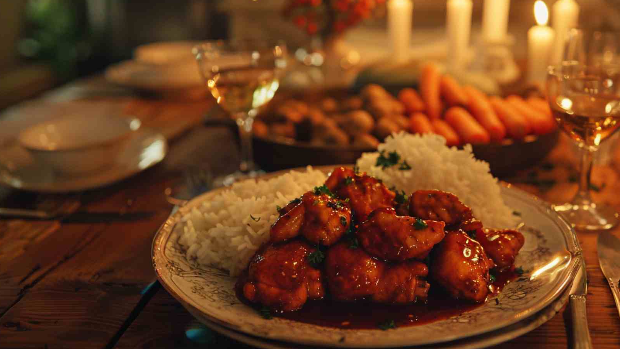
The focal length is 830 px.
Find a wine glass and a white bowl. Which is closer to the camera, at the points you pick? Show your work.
Wine glass: pixel (592, 108), depth ≈ 76.0 cm
White bowl: pixel (79, 141), depth ≈ 91.2 cm
Depths: 76.0 < 91.2
Closer: wine glass
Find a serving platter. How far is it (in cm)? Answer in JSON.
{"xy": [476, 322], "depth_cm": 55.7}
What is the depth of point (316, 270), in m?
0.606
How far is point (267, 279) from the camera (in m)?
0.588
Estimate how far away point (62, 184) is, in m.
0.845
